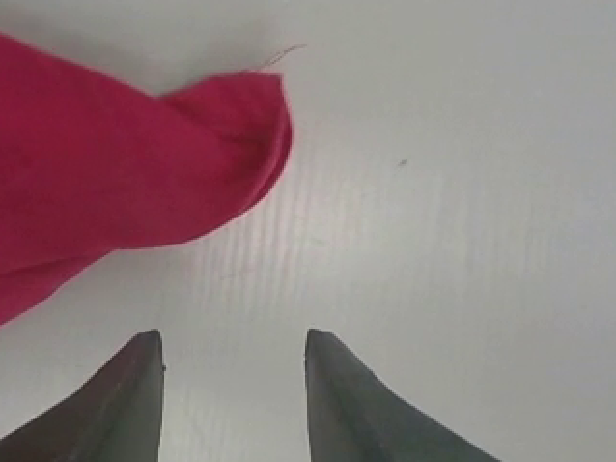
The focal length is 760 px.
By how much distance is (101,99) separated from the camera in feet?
0.819

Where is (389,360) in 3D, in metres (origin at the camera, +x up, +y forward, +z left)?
(-0.052, 0.305, -0.032)

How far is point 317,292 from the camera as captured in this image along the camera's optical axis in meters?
0.294

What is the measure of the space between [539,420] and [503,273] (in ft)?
0.220

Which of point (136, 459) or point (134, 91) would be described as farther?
point (134, 91)

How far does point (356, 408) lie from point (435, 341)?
8.36 inches

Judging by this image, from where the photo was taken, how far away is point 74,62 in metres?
0.251

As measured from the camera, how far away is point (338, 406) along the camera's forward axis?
0.107m

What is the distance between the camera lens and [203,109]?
0.265 metres

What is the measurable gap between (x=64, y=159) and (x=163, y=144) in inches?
1.33

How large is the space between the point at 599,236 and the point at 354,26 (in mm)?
136

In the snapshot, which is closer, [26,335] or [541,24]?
[26,335]

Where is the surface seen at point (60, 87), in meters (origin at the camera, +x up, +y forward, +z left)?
(0.047, 0.245, 0.082)

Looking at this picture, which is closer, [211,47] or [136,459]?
[136,459]

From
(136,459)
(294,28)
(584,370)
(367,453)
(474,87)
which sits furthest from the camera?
(584,370)

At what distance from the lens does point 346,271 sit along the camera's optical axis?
0.974 feet

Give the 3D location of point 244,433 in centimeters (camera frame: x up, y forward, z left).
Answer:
(-8.0, 29.1, 2.5)

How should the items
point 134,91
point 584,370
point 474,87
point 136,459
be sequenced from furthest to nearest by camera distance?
point 584,370
point 474,87
point 134,91
point 136,459

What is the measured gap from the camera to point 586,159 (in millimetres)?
320

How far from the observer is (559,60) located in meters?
0.313

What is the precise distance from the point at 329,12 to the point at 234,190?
7.8 cm

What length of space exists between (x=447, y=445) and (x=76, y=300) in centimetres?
20.5

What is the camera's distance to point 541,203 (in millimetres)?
317
